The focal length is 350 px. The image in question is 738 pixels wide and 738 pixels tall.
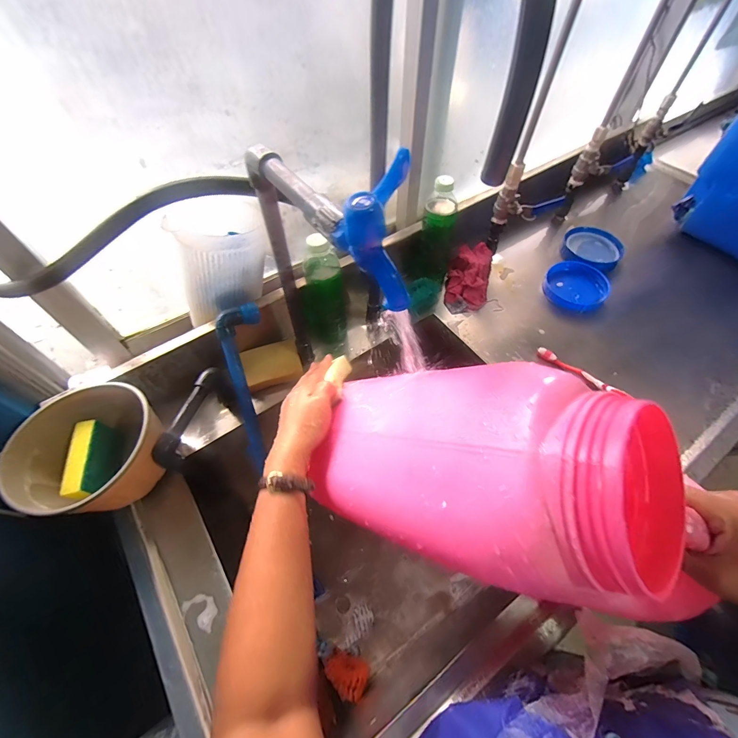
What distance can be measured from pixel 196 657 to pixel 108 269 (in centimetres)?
54.9

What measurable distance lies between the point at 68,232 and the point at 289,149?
0.343 metres

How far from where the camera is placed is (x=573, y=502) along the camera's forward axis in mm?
194

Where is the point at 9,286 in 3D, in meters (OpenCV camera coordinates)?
(-0.464, -0.107, 0.458)

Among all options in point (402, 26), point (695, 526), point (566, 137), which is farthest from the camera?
point (566, 137)

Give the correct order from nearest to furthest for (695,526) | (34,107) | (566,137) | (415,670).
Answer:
1. (695,526)
2. (34,107)
3. (415,670)
4. (566,137)

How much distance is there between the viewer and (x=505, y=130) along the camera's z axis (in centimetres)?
26.1

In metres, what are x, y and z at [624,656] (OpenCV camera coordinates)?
(0.186, 0.209, 0.258)

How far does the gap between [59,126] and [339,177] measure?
1.317 feet

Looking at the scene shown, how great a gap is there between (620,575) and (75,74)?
0.666 metres

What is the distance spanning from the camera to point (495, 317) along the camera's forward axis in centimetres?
70.4

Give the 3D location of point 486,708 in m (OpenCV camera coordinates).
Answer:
(0.079, 0.228, 0.238)

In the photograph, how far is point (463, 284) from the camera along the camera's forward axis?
2.309 feet

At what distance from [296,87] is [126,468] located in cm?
58.4

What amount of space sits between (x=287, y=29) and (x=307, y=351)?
45.4 cm

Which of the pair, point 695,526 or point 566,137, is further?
point 566,137

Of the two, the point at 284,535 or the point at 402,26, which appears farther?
the point at 402,26

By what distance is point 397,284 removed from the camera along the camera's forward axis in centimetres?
27.7

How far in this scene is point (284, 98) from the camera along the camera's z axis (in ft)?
1.728

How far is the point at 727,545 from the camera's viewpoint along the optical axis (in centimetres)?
26.1

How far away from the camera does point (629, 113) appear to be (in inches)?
35.40

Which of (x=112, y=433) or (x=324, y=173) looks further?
(x=324, y=173)

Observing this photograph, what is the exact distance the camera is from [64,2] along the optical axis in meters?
0.357
